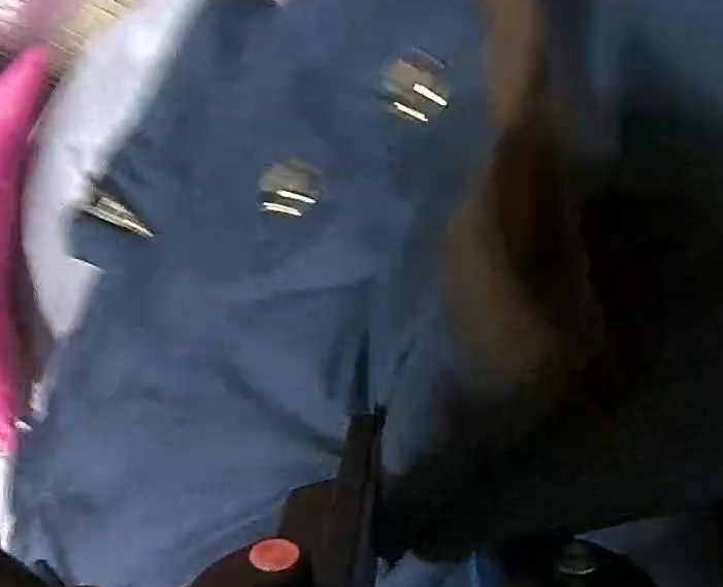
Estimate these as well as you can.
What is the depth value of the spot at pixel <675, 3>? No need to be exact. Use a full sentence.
The range from the camera to the spot at pixel <675, 3> is 9 centimeters.

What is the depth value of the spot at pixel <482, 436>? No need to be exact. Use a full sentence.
The range from the camera to the spot at pixel <482, 436> is 9 centimeters.

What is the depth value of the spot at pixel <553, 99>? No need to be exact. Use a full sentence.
The range from the camera to the spot at pixel <553, 99> is 10 centimeters.

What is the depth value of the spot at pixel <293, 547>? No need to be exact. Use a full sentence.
The range from the camera to the spot at pixel <293, 547> is 8 centimeters.

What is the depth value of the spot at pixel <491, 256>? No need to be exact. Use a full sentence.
The range from the camera to the spot at pixel <491, 256> is 9 centimeters.

